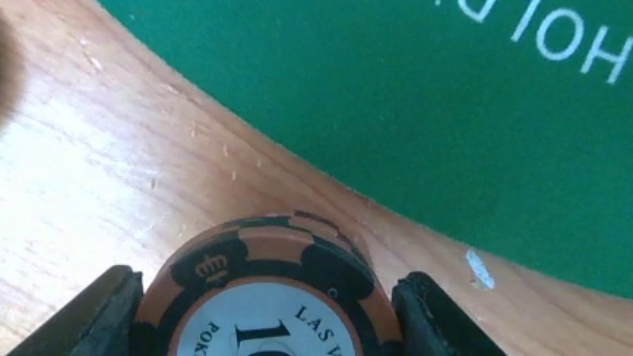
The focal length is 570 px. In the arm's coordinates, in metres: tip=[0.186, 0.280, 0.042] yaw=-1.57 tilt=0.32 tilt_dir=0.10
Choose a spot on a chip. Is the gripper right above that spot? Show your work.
Chip: pixel (266, 331)
Going straight down, the gripper lands at: (271, 303)
Gap right in the image ≈ 0.000 m
Gap up in the image ≈ 0.002 m
Image right, in the arm's axes = (cos(yaw), sin(yaw)) = (cos(-1.57), sin(-1.57)) = (0.001, -1.000)
Image up, in the arm's axes = (-sin(yaw), cos(yaw)) = (1.000, 0.001)
Move = gap right · image right + gap up · image up = 0.000 · (0.001, -1.000) + 0.002 · (1.000, 0.001) = (0.002, 0.000) m
Target = tip + move = (0.186, 0.280) + (0.002, 0.000) = (0.188, 0.280) m
Distance to move = √(0.002² + 0.000²) = 0.002 m
Lined up (within 0.02 m)? 0.002 < 0.02, so yes
